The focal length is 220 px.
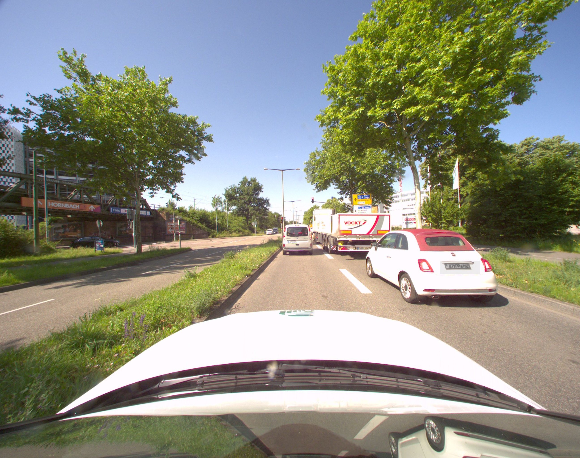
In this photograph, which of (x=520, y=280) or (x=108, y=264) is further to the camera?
(x=108, y=264)

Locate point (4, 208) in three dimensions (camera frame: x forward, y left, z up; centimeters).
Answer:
(2499, 3334, 212)

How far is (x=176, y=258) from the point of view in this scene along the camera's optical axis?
1417cm

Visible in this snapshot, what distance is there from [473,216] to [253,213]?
214ft

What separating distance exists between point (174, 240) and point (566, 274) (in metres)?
44.7

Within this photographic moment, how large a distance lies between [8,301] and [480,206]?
24.4 m

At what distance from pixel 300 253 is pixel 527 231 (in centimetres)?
1426

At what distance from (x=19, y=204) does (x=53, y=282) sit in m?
28.4

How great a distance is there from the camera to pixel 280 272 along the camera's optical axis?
7648 millimetres

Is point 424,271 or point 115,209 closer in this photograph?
point 424,271

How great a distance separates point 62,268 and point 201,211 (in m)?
43.8

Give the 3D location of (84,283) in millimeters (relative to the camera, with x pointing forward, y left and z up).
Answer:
(7527, 7257, -1920)

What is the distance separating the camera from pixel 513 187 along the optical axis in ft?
43.2

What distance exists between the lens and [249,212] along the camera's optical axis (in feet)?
262

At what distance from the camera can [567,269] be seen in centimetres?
581

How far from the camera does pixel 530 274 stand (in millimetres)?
5358

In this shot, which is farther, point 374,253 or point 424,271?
point 374,253

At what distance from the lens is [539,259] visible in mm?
7767

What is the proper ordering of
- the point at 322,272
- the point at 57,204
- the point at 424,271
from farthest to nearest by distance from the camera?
the point at 57,204 → the point at 322,272 → the point at 424,271

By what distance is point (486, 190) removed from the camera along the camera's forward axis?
14959 millimetres

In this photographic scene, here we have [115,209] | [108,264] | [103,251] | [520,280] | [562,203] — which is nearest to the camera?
[520,280]

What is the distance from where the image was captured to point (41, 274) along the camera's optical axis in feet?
27.4

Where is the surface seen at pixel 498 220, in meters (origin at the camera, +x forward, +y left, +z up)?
(13.86, -13.04, 0.46)
